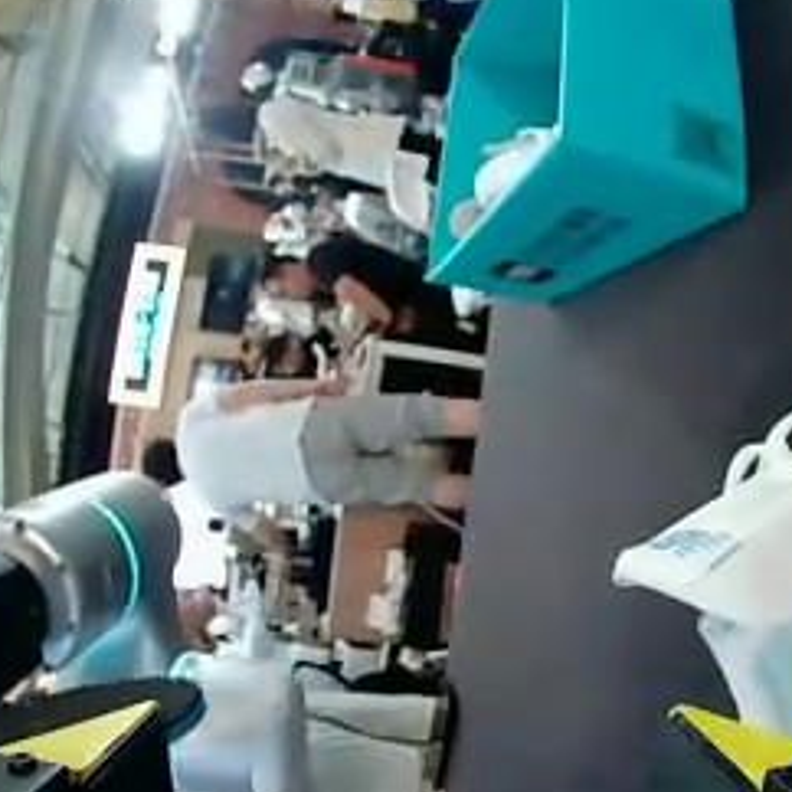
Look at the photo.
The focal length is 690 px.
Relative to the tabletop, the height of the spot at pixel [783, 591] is 143 mm.
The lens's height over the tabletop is 271 mm.
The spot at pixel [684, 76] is 53 mm above the tabletop.
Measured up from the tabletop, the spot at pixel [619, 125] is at 102 mm.
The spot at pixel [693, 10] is 42 mm above the tabletop.
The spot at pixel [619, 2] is 103 mm above the tabletop.
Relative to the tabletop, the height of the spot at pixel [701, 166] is 40 mm.
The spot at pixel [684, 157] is 53 mm above the tabletop.
